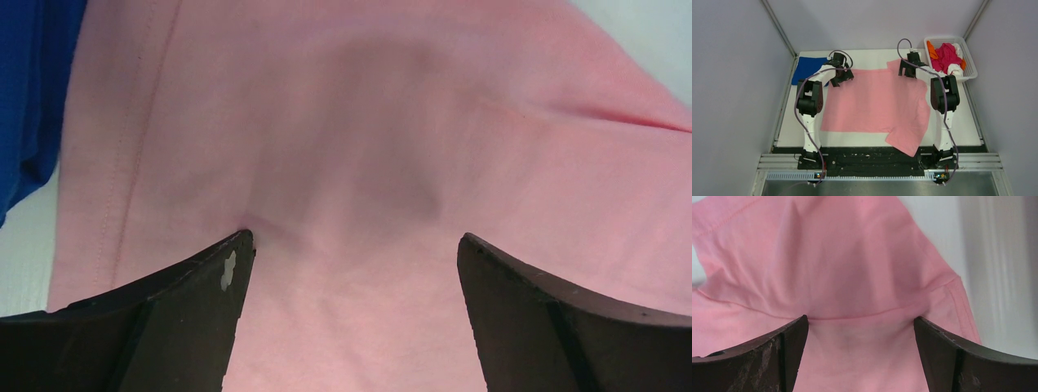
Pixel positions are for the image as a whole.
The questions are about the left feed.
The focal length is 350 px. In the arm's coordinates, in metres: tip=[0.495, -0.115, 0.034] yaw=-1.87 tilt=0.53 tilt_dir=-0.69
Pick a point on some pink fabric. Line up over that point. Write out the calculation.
Pink fabric: pixel (367, 164)
Spot straight below the gripper: (346, 229)
Error right in the picture ≈ 0.008 m
Error up in the picture ≈ 0.031 m
Picture right, in the arm's axes = (cos(yaw), sin(yaw)) = (cos(-1.87), sin(-1.87)) = (-0.295, -0.956)
Picture up, in the arm's axes = (-sin(yaw), cos(yaw)) = (0.956, -0.295)
Move = error right × picture right + error up × picture up = 0.008 × (-0.295, -0.956) + 0.031 × (0.956, -0.295) = (0.027, -0.017) m
Target = tip + move = (0.495, -0.115) + (0.027, -0.017) = (0.522, -0.132) m
Distance to move = √(0.027² + (-0.017)²) = 0.032 m
Lined up before the move (within 0.02 m)? 0.032 ≥ 0.02, so no
